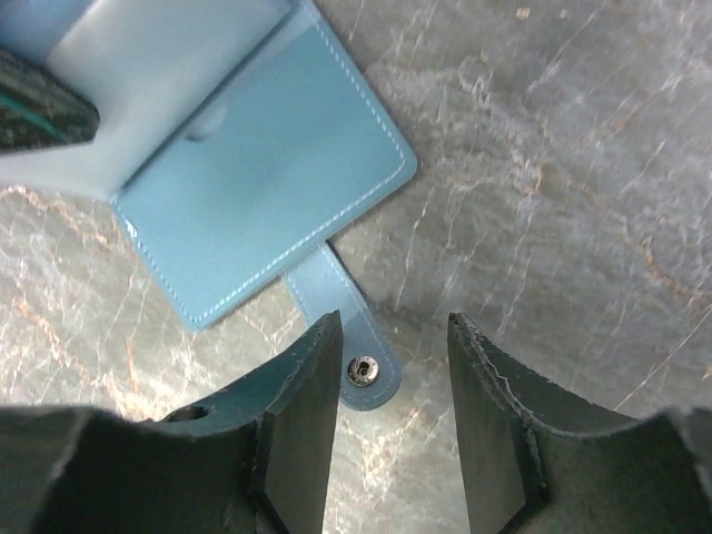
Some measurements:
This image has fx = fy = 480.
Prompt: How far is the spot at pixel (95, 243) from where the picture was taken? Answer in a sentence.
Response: Seen from the camera, the spot at pixel (95, 243) lies at a depth of 198 millimeters.

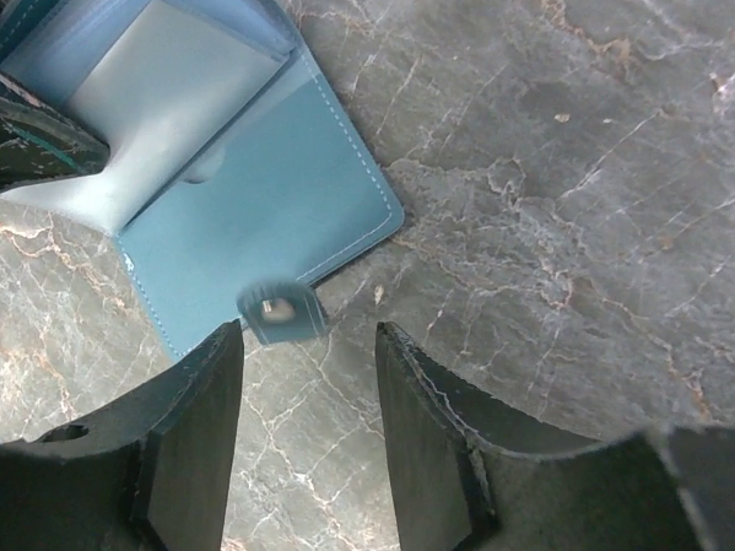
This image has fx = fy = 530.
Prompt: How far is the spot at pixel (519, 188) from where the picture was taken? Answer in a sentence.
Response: Seen from the camera, the spot at pixel (519, 188) lies at a depth of 161 millimeters.

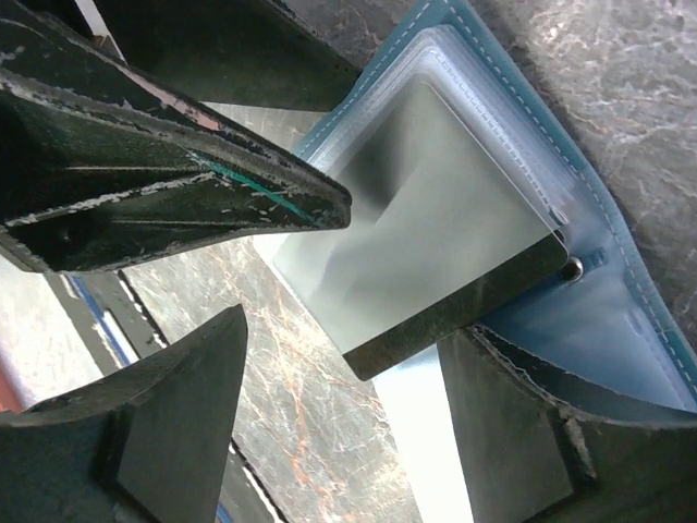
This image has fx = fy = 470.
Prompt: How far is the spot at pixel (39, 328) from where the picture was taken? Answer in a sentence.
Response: Seen from the camera, the spot at pixel (39, 328) lies at a depth of 467 millimeters.

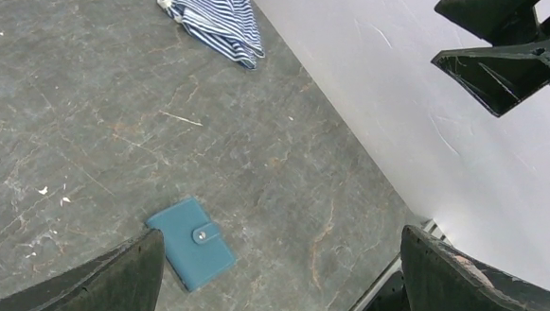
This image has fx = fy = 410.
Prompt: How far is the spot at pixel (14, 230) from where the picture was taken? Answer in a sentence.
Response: Seen from the camera, the spot at pixel (14, 230) lies at a depth of 428 millimeters.

